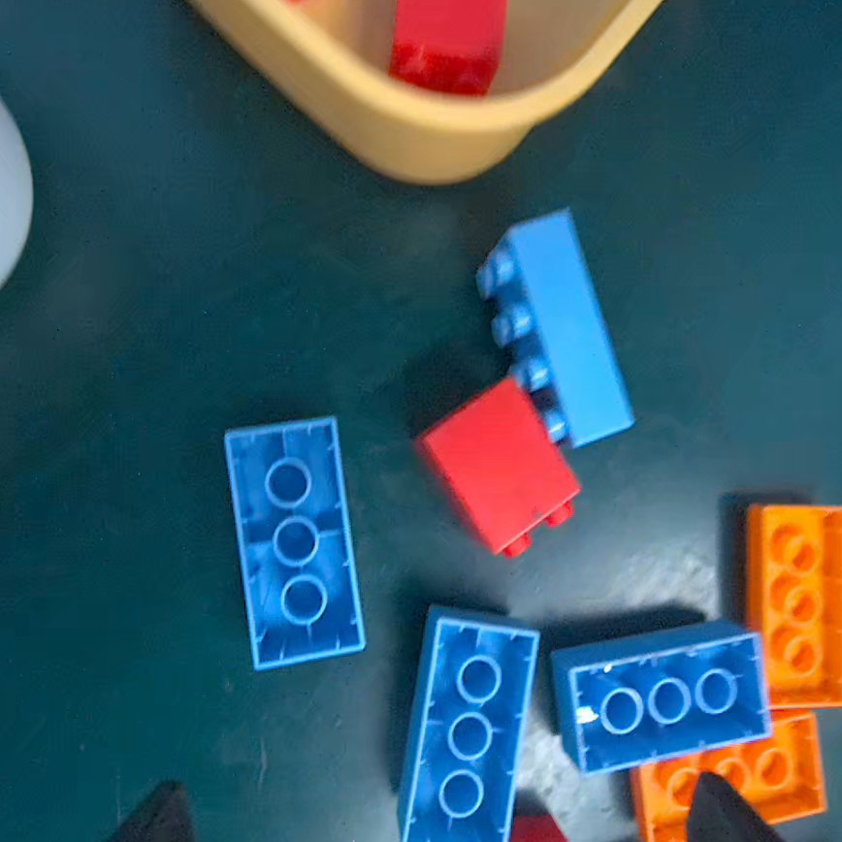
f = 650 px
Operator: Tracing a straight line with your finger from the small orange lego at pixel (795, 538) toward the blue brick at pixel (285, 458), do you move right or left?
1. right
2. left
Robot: 2
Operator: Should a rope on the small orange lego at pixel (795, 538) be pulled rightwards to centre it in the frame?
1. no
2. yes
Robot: 1
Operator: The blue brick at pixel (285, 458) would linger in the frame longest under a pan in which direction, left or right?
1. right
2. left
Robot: 2
